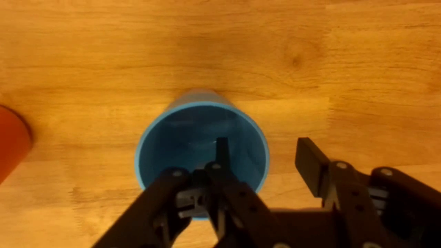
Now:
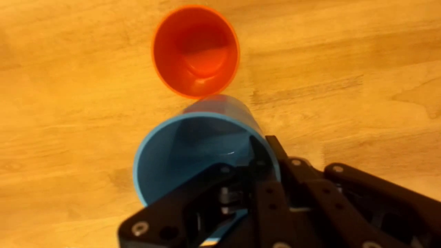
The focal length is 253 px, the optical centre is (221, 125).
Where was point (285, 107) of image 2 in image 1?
[118, 207]
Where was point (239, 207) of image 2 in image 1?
on the gripper
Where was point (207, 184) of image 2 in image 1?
on the gripper
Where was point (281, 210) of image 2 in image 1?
on the gripper
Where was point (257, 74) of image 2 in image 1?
[77, 169]
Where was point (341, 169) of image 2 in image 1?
on the gripper
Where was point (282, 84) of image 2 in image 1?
[112, 182]
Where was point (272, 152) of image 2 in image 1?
on the gripper
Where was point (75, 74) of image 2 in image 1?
out of view
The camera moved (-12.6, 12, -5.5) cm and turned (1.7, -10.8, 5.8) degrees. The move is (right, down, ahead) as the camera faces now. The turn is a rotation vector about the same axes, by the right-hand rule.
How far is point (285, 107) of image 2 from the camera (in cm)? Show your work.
Same point in image 1: (118, 207)
Lens distortion: small
With the camera's turn undone = (118, 207) rotated by (-1.7, 10.8, -5.8) degrees = (178, 218)
Disparity in y = 218 - 107 = 111 px
Pixels from centre = 218 - 125 = 93 px
Depth = (focal length * move down - pixels from centre * move ahead) / disparity = (253 * 12 - 93 * (-5.5)) / 111 = (3036 - (-511.5)) / 111 = 3547.5 / 111 = 32.0 cm
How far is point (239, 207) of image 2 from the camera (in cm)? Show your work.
Same point in image 1: it moves with the camera, so can't triangulate
Depth by eye: about 12.4 cm
